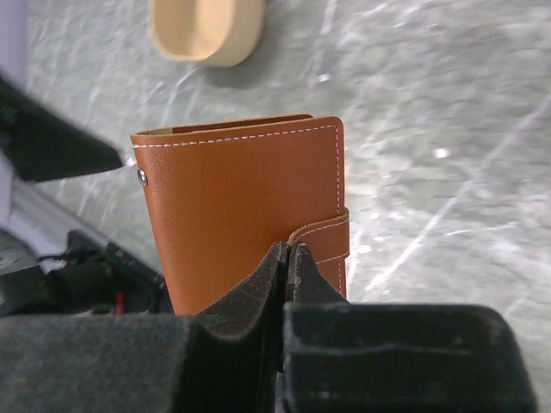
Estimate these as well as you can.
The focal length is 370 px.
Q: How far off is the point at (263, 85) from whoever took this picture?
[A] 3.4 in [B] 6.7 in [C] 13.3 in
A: C
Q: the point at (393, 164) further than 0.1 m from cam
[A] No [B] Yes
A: B
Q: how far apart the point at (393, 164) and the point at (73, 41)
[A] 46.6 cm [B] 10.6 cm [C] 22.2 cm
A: A
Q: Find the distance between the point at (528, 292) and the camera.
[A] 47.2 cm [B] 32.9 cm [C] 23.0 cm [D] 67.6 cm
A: C
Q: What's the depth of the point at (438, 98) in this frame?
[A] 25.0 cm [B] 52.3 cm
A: A
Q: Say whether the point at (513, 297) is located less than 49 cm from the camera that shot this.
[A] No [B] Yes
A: B
